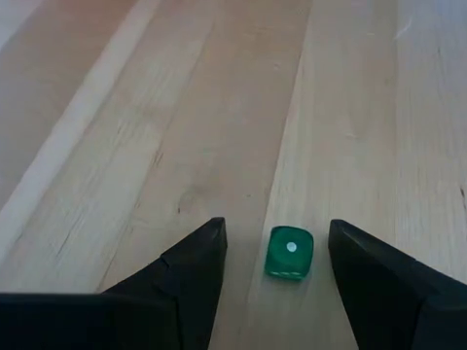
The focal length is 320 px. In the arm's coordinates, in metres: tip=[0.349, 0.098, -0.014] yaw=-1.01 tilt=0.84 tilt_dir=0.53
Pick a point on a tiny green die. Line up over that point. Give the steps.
Tiny green die: pixel (288, 254)
Where the gripper would land: (274, 232)
Gap right in the picture ≈ 0.004 m
Gap up in the picture ≈ -0.009 m
Picture right, in the arm's axes = (cos(yaw), sin(yaw)) = (cos(-1.01), sin(-1.01)) = (0.532, -0.847)
Picture up, in the arm's axes = (-sin(yaw), cos(yaw)) = (0.847, 0.532)
Move = gap right × picture right + gap up × picture up = 0.004 × (0.532, -0.847) + (-0.009) × (0.847, 0.532) = (-0.005, -0.008) m
New position = tip + move = (0.349, 0.098) + (-0.005, -0.008) = (0.344, 0.090) m
Distance to move = √((-0.005)² + (-0.008)²) = 0.009 m
Lined up before the move (within 0.02 m)? 0.009 < 0.02, so yes
